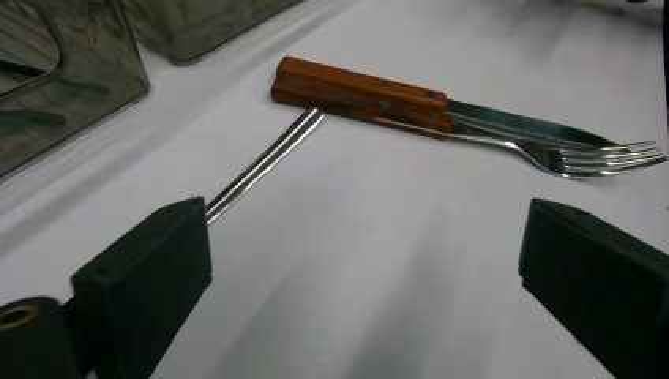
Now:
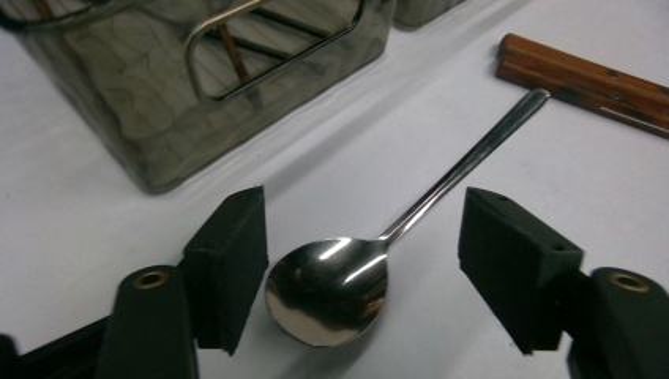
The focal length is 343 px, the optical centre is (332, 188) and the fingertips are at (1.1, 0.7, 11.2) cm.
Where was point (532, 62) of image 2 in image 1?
[305, 82]
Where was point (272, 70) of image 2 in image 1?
out of view
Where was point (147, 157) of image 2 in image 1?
out of view
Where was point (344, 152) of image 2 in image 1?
[75, 211]
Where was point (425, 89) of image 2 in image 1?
[191, 125]
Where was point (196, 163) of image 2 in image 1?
out of view
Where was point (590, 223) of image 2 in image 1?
[354, 240]
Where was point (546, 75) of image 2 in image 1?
[318, 93]
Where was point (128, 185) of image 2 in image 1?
out of view
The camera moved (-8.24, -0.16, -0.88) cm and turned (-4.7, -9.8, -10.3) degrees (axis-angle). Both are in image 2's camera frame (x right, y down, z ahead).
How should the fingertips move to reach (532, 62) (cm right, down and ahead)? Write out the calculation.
In image 1: (305, 82)
Lens distortion: small
With the camera's turn undone = (305, 82) rotated by (4.7, 9.8, 10.3) degrees = (386, 52)
Shift in x = 386 - 532 = -146 px
Pixels from centre = 386 - 332 = 54 px
Depth = (focal length * move right - pixels from centre * move ahead) / shift = (343 * (-8.24) - 54 * (-0.88)) / (-146) = (-2826.32 - (-47.52)) / (-146) = -2778.8 / (-146) = 19.0 cm
Right of the camera: about 11.2 cm
Down from the camera: about -7.1 cm
Offset = (right, down, depth) - fingertips = (11.2, -7.1, 19.0) - (1.1, 0.7, 11.2) = (10.1, -7.8, 7.8) cm
Between the fingers? no
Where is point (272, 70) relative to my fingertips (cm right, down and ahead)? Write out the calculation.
In image 1: out of view, so can't triangulate
Depth by eye: about 13.9 cm
Right of the camera = (x - centre x) * depth / focal length = (272 - 332) * 13.9 / 343 = -2.4 cm
Down from the camera = (y - centre y) * depth / focal length = (70 - 188) * 13.9 / 343 = -4.8 cm
Offset = (right, down, depth) - fingertips = (-2.4, -4.8, 13.9) - (1.1, 0.7, 11.2) = (-3.5, -5.5, 2.7) cm
Between the fingers? no
